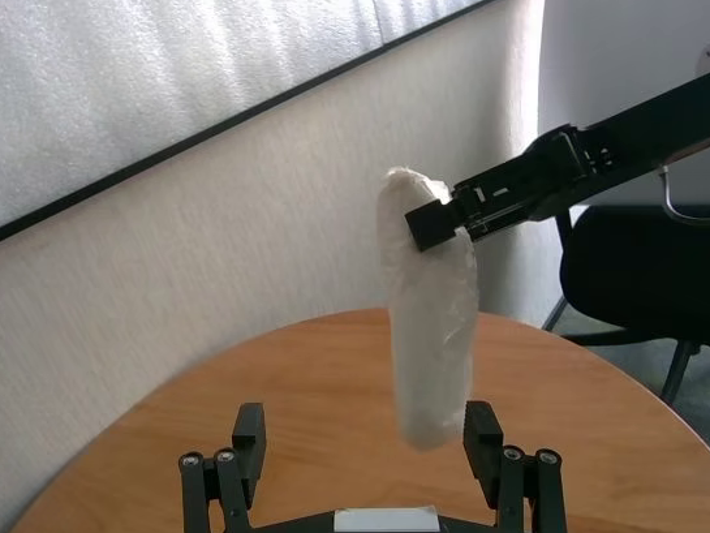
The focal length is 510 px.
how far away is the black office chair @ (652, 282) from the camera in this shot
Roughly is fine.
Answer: 1.02m
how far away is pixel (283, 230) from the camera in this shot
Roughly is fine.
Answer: 0.74m
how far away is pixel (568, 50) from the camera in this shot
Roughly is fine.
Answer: 1.22m
